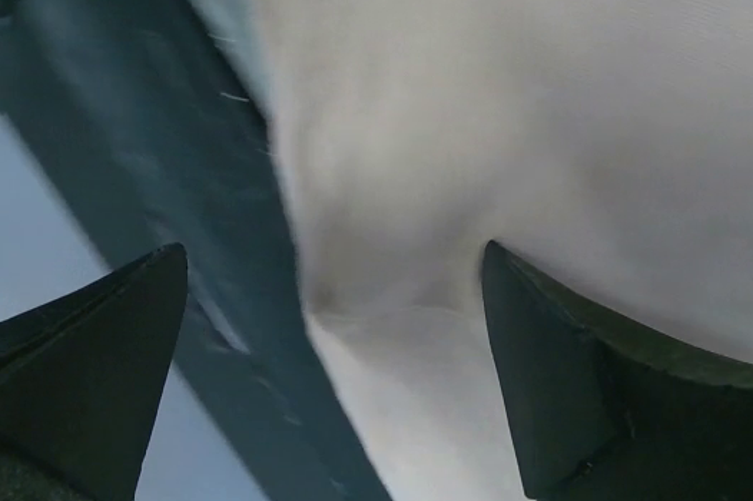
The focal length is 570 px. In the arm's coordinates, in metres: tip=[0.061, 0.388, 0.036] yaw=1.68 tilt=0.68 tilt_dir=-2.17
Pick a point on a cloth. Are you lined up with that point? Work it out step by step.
Cloth: at (533, 47)
Spot straight below the gripper: (373, 223)
Offset right in the image ≈ 0.039 m
Offset up in the image ≈ 0.055 m
Image right, in the arm's axes = (cos(yaw), sin(yaw)) = (cos(1.68), sin(1.68)) = (-0.109, 0.994)
Image up, in the arm's axes = (-sin(yaw), cos(yaw)) = (-0.994, -0.109)
Move = offset right · image right + offset up · image up = 0.039 · (-0.109, 0.994) + 0.055 · (-0.994, -0.109) = (-0.059, 0.033) m
Goal = tip + move = (0.061, 0.388) + (-0.059, 0.033) = (0.002, 0.421) m
Length of the move = √((-0.059)² + 0.033²) = 0.068 m
Lined up (within 0.02 m)? 0.068 ≥ 0.02, so no
